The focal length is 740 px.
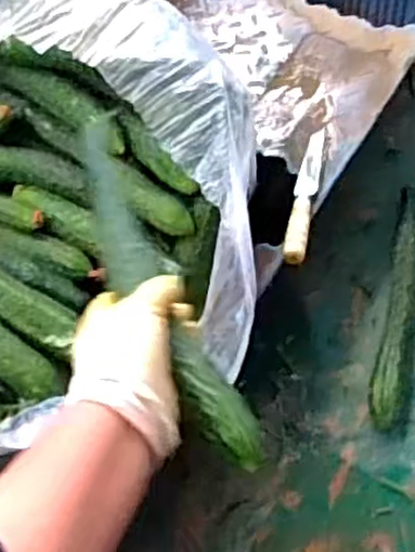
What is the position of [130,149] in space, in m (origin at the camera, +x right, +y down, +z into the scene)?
(-0.078, -0.130, 0.751)

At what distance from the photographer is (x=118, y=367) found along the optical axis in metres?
0.44

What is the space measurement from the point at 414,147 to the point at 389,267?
0.22m

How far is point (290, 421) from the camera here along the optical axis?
91.3cm

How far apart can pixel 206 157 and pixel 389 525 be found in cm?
46.9

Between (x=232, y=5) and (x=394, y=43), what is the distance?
0.822ft

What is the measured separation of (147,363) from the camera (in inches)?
17.64

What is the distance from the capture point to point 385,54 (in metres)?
0.97

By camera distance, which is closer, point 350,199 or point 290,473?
point 290,473

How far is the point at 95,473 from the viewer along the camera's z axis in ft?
1.30

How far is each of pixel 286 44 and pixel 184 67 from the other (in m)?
0.35

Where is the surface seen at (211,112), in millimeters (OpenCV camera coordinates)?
(4, -157, 694)

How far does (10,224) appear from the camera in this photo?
76.2 centimetres

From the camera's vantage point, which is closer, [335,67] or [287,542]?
[287,542]

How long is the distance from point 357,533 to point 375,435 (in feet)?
0.35

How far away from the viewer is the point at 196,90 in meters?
0.70

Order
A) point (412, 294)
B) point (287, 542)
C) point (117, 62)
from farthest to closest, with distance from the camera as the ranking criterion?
point (412, 294) > point (287, 542) > point (117, 62)

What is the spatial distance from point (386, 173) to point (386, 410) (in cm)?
37.9

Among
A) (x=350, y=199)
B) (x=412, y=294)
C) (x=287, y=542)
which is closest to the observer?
(x=287, y=542)

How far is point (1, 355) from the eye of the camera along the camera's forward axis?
26.06 inches

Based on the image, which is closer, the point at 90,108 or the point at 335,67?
the point at 90,108

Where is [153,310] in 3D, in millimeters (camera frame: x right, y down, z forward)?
(-34, 20, 479)

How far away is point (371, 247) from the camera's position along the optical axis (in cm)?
101.4
